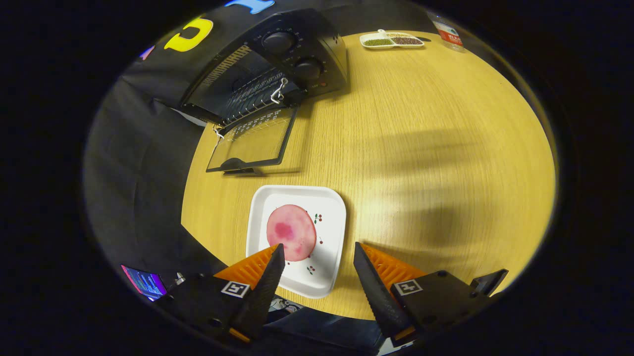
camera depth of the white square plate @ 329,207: 19 cm
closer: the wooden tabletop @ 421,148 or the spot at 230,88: the wooden tabletop @ 421,148
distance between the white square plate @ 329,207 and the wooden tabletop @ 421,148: 13 cm
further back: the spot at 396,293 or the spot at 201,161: the spot at 201,161
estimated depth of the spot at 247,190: 27 cm
